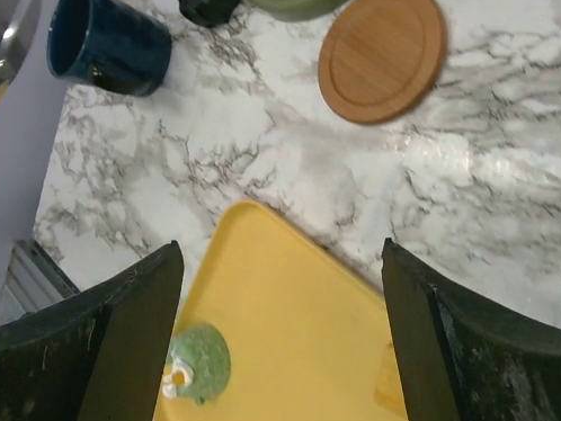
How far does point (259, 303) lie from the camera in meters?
0.330

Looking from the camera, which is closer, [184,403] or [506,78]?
[506,78]

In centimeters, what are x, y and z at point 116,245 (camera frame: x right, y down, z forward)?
(-17.4, 3.8, 47.9)

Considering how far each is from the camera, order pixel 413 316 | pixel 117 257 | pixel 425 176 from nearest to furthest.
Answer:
pixel 413 316 → pixel 425 176 → pixel 117 257

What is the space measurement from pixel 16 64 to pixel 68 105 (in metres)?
0.401

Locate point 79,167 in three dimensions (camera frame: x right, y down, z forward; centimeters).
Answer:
(-25.0, -5.4, 55.8)

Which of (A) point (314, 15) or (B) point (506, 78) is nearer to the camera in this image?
(B) point (506, 78)

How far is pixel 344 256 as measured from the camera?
0.939 ft

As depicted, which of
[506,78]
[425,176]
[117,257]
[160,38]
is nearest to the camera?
[506,78]

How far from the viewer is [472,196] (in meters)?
0.234

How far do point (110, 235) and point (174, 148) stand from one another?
13.6cm

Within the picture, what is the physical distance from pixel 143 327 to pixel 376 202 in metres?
0.189

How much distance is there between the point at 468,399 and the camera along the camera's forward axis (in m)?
0.075

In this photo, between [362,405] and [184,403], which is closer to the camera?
[362,405]

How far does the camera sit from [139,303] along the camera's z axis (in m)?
0.111

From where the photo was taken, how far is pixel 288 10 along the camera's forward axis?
31.8 cm

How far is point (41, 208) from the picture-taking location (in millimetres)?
627

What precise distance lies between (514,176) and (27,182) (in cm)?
65.2

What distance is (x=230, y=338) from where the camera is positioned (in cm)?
34.7

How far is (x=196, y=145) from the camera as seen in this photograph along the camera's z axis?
0.402 meters

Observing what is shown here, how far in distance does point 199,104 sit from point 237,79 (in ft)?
0.164

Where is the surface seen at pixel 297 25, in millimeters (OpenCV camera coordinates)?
(13, -141, 330)

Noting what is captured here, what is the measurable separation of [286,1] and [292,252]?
7.15 inches
